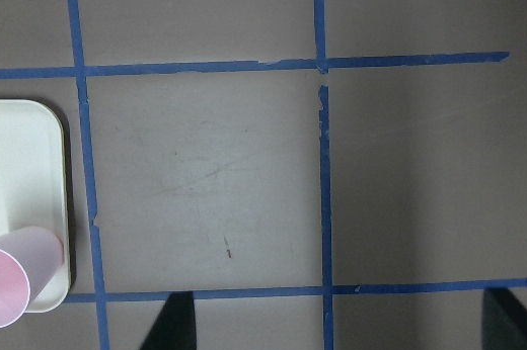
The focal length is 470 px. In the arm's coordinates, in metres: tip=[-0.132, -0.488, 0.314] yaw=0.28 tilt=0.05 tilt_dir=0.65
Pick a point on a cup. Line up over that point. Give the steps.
Cup: pixel (0, 278)
Where the gripper would land: (299, 157)
Error right in the picture ≈ -0.300 m
Error up in the picture ≈ -0.109 m
Picture right, in the arm's axes = (cos(yaw), sin(yaw)) = (cos(0.28), sin(0.28)) = (0.961, 0.276)
Picture up, in the arm's axes = (-sin(yaw), cos(yaw)) = (-0.276, 0.961)
Move = error right × picture right + error up × picture up = -0.300 × (0.961, 0.276) + (-0.109) × (-0.276, 0.961) = (-0.258, -0.188) m
Goal = tip + move = (-0.132, -0.488) + (-0.258, -0.188) = (-0.390, -0.676) m
Distance to move = √((-0.258)² + (-0.188)²) = 0.319 m
Lined up to begin with (within 0.02 m)? 0.319 ≥ 0.02, so no
